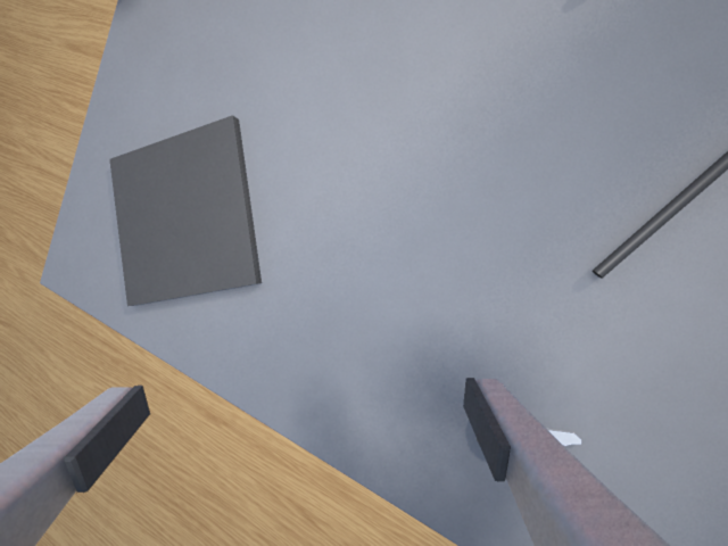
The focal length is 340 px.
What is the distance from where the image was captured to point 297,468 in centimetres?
109.0

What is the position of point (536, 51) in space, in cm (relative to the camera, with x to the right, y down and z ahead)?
(8.6, -11.0, 16.7)

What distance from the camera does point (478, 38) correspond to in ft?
0.575

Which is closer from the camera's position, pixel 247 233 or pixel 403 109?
pixel 403 109

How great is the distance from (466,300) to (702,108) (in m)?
0.132

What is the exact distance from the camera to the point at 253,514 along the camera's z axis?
1.140 metres

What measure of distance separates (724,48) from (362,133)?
16.5cm

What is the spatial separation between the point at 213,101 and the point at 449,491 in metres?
0.278

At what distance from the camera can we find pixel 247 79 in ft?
0.711

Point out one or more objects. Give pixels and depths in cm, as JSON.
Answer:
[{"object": "tile", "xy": [185, 215], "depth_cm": 22.4}]

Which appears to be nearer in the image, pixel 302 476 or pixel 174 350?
pixel 174 350

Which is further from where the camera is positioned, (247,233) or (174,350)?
(174,350)

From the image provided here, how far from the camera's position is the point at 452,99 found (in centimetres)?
17.9

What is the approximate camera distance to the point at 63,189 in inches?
55.59

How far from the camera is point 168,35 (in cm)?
23.6

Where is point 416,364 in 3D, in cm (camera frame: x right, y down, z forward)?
(2.9, 5.0, 18.5)

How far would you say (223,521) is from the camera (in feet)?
3.856

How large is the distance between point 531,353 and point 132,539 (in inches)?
70.71
